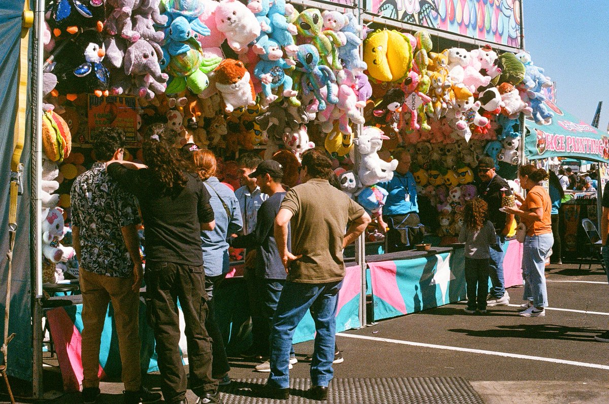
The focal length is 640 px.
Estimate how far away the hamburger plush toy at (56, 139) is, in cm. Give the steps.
Endpoints: (53, 110), (53, 161)
True size ≈ 38.7 cm
Apparent size = 161 − 110 = 51 px
Depth = focal length × true size / apparent size = 640 × 38.7 / 51 = 485.6 cm
